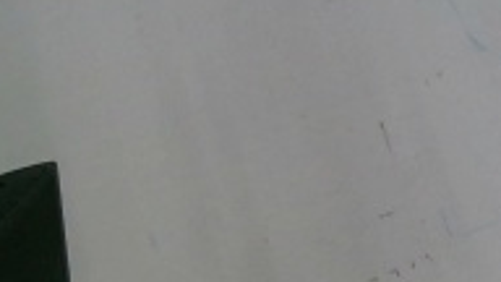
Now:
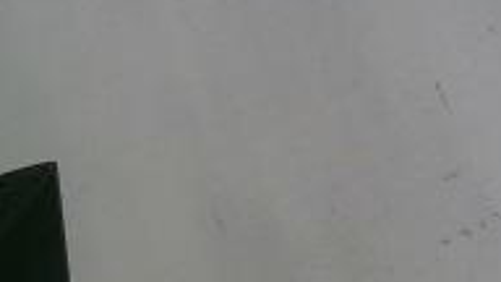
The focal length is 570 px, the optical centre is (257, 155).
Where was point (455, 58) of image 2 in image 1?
[402, 100]
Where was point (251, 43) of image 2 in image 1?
[204, 67]
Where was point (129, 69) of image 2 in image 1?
[80, 83]
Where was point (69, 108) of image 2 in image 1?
[16, 116]
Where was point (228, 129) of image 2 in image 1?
[172, 151]
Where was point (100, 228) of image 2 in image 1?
hidden
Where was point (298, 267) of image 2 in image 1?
out of view
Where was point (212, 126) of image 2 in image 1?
[157, 147]
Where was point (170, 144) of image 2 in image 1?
[114, 161]
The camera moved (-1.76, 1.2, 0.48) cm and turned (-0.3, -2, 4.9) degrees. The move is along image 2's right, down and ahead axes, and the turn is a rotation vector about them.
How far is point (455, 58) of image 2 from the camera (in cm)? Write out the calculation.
In image 1: (402, 100)
Lens distortion: small
With the camera's turn undone = (402, 100) rotated by (0.3, 2, -4.9) degrees = (418, 83)
Disparity in x = 418 - 455 = -37 px
Pixels from centre = 418 - 257 = 161 px
Depth = (focal length * move right - pixels from centre * move ahead) / disparity = (570 * (-1.76) - 161 * 0.48) / (-37) = (-1003.2 - 77.28) / (-37) = -1080.48 / (-37) = 29.2 cm
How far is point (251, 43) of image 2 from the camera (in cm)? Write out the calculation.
In image 1: (204, 67)
Lens distortion: small
With the camera's turn undone = (204, 67) rotated by (0.3, 2, -4.9) degrees = (217, 68)
Disparity in x = 217 - 251 = -34 px
Pixels from centre = 217 - 257 = -40 px
Depth = (focal length * move right - pixels from centre * move ahead) / disparity = (570 * (-1.76) - (-40) * 0.48) / (-34) = (-1003.2 - (-19.2)) / (-34) = -984 / (-34) = 28.9 cm
